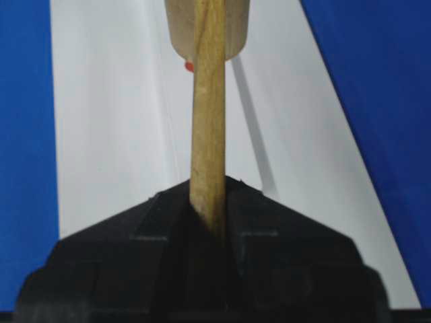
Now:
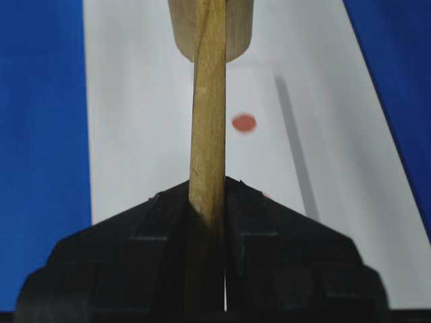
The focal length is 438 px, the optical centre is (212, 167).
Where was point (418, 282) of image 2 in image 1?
[328, 124]
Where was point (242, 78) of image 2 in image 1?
out of view
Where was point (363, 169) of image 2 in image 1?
[284, 47]
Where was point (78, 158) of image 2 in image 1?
[42, 42]
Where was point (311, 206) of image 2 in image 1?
[241, 73]
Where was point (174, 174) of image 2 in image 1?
[125, 51]
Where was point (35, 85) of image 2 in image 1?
out of view
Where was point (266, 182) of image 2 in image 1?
hidden
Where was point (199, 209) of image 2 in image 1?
moved
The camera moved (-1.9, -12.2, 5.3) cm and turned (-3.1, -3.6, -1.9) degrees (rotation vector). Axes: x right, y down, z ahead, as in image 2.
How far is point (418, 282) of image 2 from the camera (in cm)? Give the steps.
In image 1: (328, 124)
Lens distortion: small
Corrected for the turn = (328, 124) rotated by (3.1, 3.6, 1.9) degrees = (361, 103)
Disparity in y = 103 - 282 = -179 px
Pixels from centre = 103 - 167 = -64 px
Depth = (focal length · move down - pixels from centre · move ahead) / disparity = (438 · (-12.2) - (-64) · 5.3) / (-179) = (-5343.6 - (-339.2)) / (-179) = -5004.4 / (-179) = 28.0 cm
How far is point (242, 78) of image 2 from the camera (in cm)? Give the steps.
In image 1: out of view, so can't triangulate
Estimated depth ≈ 32.0 cm
